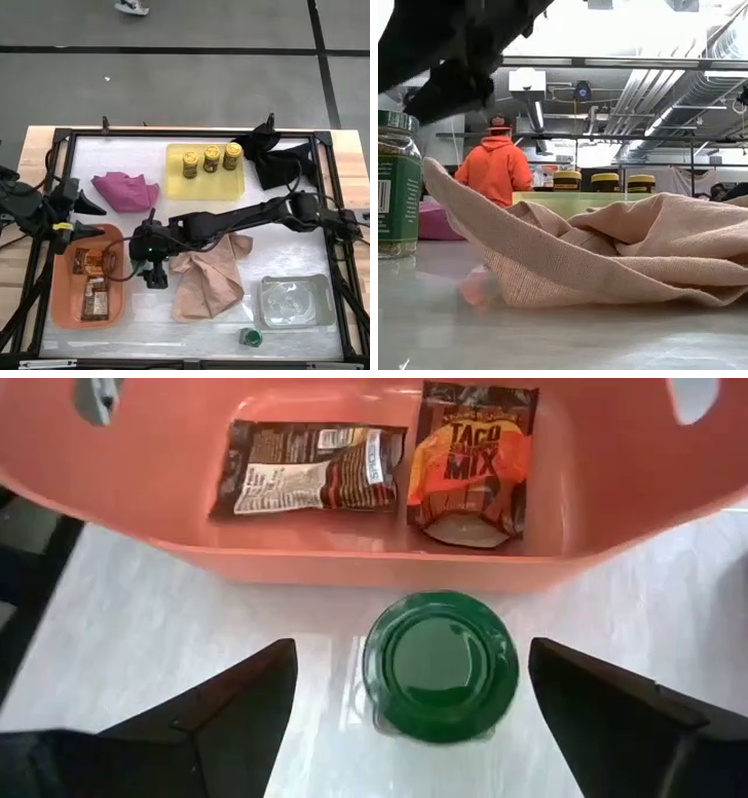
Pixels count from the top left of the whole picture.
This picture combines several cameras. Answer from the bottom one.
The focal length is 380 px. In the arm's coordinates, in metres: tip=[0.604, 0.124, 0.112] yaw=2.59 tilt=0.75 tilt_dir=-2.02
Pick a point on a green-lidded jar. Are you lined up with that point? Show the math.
Green-lidded jar: at (441, 663)
Going straight down, the gripper lands at: (418, 653)
Gap right in the picture ≈ 0.007 m
Gap up in the picture ≈ -0.004 m
Picture right, in the arm's axes = (cos(yaw), sin(yaw)) = (cos(2.59), sin(2.59)) = (-0.852, 0.524)
Picture up, in the arm's axes = (-sin(yaw), cos(yaw)) = (-0.524, -0.852)
Move = gap right * picture right + gap up * picture up = 0.007 * (-0.852, 0.524) + (-0.004) * (-0.524, -0.852) = (-0.004, 0.007) m
Goal = tip + move = (0.604, 0.124) + (-0.004, 0.007) = (0.600, 0.131) m
Length of the move = sqrt((-0.004)^2 + 0.007^2) = 0.008 m
Lined up (within 0.02 m)? 0.008 < 0.02, so yes
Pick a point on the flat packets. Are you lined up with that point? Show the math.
Flat packets: at (474, 457)
Going straight down, the gripper lands at: (418, 653)
Gap right in the picture ≈ 0.039 m
Gap up in the picture ≈ 0.140 m
Picture right, in the arm's axes = (cos(yaw), sin(yaw)) = (cos(2.59), sin(2.59)) = (-0.852, 0.524)
Picture up, in the arm's axes = (-sin(yaw), cos(yaw)) = (-0.524, -0.852)
Move = gap right * picture right + gap up * picture up = 0.039 * (-0.852, 0.524) + 0.140 * (-0.524, -0.852) = (-0.107, -0.099) m
Goal = tip + move = (0.604, 0.124) + (-0.107, -0.099) = (0.497, 0.025) m
Length of the move = sqrt((-0.107)^2 + (-0.099)^2) = 0.146 m
Lined up (within 0.02 m)? 0.146 >= 0.02, so no
